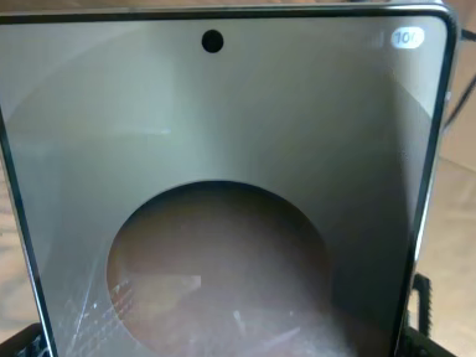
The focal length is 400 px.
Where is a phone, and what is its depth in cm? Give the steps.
Position in the image: (218, 130)
Opposite edges: (18, 218), (423, 215)
Apparent size = sqrt((423 - 18)^2 + (218 - 215)^2) = 405 px
Real size: about 7.5 cm
Depth = focal length * real size / apparent size = 400 * 7.5 / 405 = 7.4 cm
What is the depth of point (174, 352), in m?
0.088
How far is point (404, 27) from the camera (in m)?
0.062
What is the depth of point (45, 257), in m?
0.078
